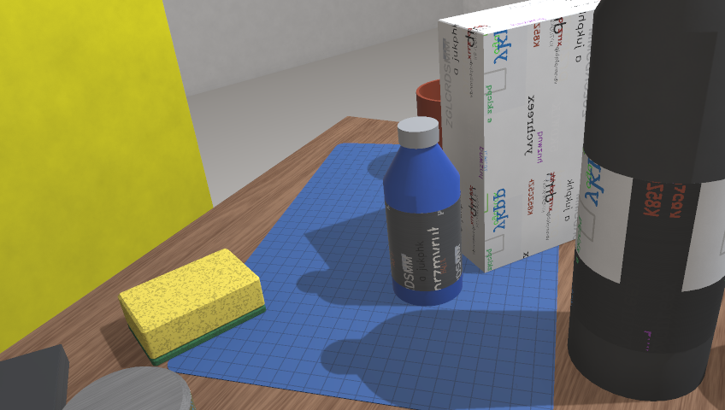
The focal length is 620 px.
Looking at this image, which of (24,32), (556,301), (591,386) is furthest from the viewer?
(24,32)

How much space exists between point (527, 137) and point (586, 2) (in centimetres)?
11.4

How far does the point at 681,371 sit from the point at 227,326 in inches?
12.70

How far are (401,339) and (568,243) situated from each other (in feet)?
0.630

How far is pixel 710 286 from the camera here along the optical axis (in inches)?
13.82

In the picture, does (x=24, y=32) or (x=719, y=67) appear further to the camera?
(x=24, y=32)

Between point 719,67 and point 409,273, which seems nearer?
point 719,67

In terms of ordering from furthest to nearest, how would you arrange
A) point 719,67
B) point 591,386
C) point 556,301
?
1. point 556,301
2. point 591,386
3. point 719,67

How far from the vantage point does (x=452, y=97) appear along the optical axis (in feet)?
1.608

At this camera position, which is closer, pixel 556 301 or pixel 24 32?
pixel 556 301

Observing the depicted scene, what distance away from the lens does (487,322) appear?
47.0 cm

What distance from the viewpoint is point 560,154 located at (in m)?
0.505

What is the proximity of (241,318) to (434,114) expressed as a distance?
0.289m

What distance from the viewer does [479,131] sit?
46.8cm

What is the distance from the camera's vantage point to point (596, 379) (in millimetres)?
404

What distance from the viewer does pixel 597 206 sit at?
1.161ft

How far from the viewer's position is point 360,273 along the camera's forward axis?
543mm

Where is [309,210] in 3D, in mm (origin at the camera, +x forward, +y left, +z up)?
(653, 57, -6)

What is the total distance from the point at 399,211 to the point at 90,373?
0.863ft

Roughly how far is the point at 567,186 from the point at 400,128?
17.0 cm

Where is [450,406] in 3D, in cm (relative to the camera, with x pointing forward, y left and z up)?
(40.2, -5.7, -13.1)

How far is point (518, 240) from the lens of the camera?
525mm

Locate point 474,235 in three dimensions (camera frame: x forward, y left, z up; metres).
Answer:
(0.521, -0.095, -0.026)
